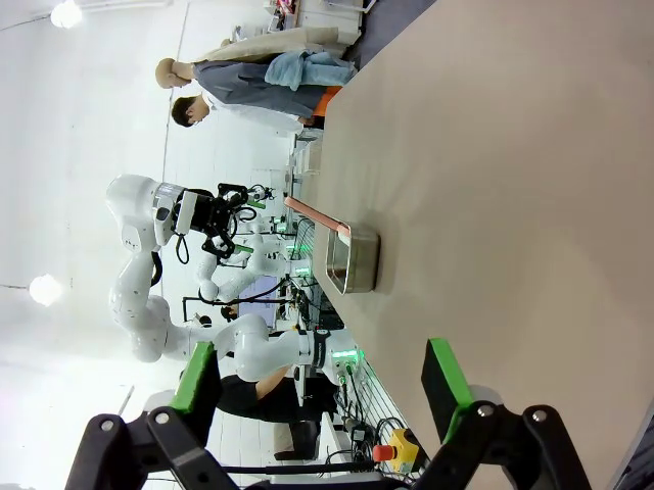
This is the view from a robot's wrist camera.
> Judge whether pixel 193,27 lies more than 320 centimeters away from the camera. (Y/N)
Y
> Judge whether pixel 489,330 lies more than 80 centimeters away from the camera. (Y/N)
N
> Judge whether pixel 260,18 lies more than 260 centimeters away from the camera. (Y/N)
Y
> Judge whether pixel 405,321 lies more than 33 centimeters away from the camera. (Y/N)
Y
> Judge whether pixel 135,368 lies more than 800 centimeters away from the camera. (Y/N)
N
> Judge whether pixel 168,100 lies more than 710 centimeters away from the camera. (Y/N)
N
